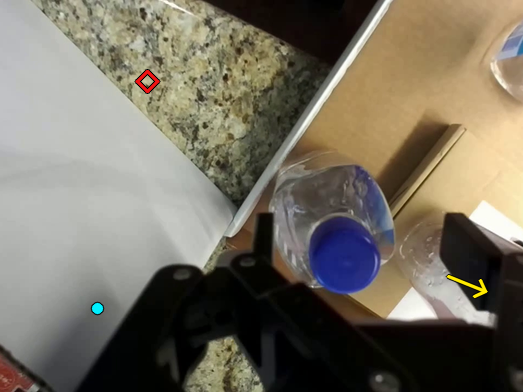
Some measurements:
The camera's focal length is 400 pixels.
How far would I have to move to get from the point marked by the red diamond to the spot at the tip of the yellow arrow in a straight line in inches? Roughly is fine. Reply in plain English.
The real-world distance between the point marked by the red diamond and the spot at the tip of the yellow arrow is approximately 12 inches.
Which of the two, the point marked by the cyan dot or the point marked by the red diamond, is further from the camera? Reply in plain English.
Between the point marked by the cyan dot and the point marked by the red diamond, the more distant from the lens is the point marked by the red diamond.
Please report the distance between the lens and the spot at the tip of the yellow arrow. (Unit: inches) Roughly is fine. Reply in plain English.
The z-distance from the camera to the spot at the tip of the yellow arrow is 5 inches.
